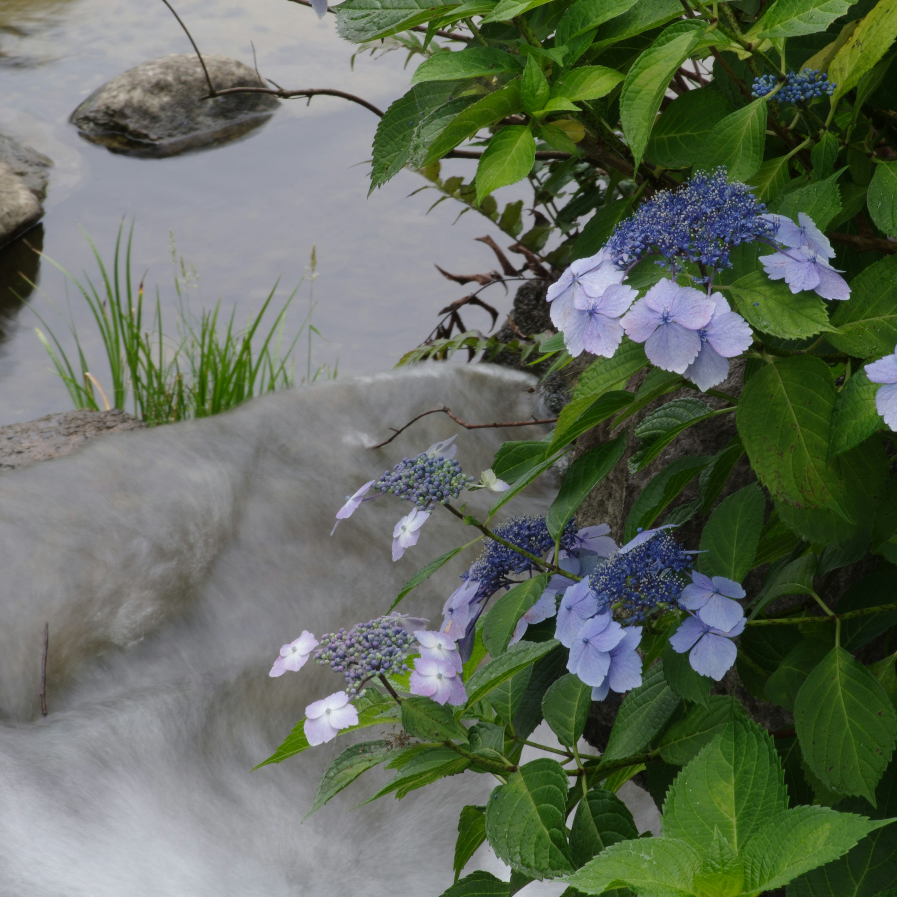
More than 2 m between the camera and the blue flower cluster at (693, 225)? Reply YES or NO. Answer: NO
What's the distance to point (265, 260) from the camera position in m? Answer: 3.03 m
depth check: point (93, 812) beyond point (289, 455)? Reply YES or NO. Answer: NO
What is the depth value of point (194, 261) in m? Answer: 3.01 m
